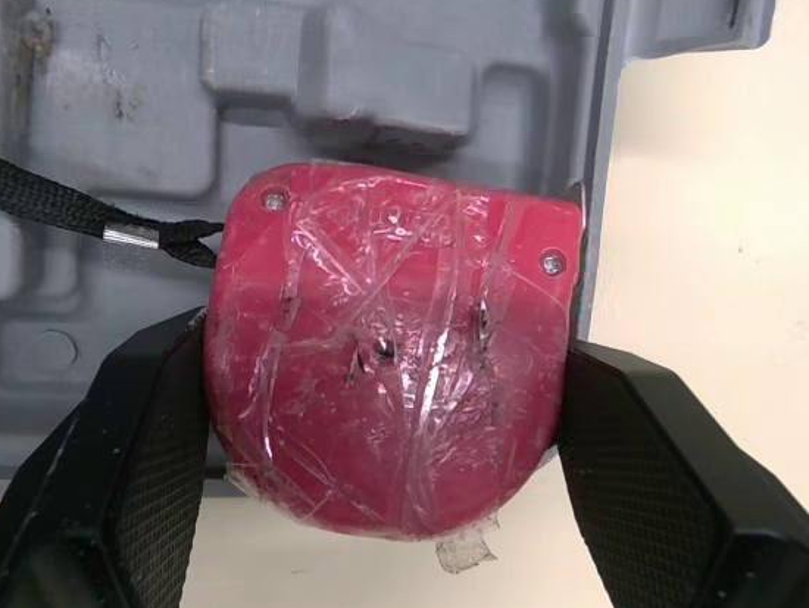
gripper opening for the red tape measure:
2.2 inches.
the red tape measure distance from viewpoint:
3.3 inches.
